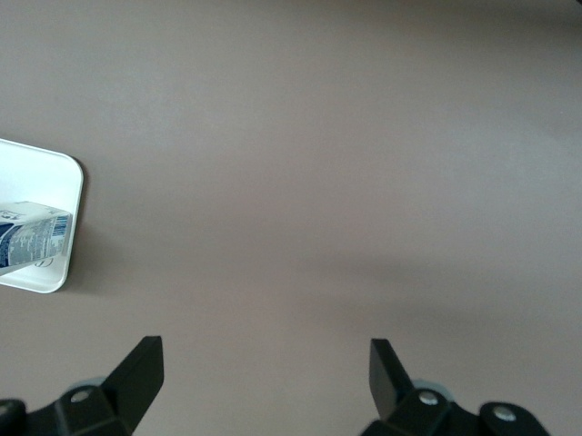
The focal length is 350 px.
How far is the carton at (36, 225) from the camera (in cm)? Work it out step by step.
True span ≈ 8.8 cm
Endpoints: (36, 203), (36, 262)
Apparent span = 262 - 203 = 59 px
Depth = focal length · true span / apparent span = 350 · 8.8 / 59 = 52.2 cm
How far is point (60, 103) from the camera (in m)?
0.517
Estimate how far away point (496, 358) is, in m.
0.582
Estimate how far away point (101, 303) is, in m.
0.560
